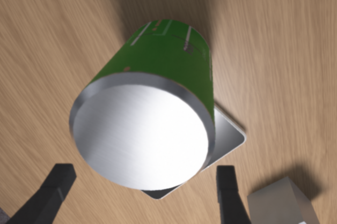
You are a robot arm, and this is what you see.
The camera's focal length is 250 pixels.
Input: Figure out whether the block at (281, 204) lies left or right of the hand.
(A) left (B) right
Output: B
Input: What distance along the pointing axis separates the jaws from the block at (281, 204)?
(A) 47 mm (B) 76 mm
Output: B
